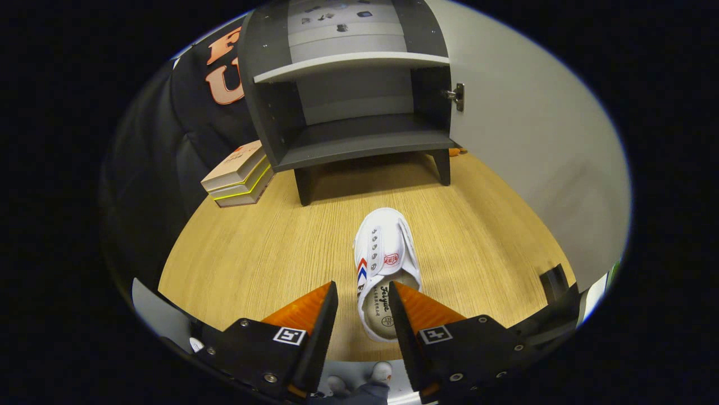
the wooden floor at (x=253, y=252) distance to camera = 29.6 centimetres.
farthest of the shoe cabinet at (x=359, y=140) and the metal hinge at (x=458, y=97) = The shoe cabinet.
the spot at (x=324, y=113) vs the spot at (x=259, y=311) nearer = The spot at (x=259, y=311).
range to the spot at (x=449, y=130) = 30.6 centimetres.
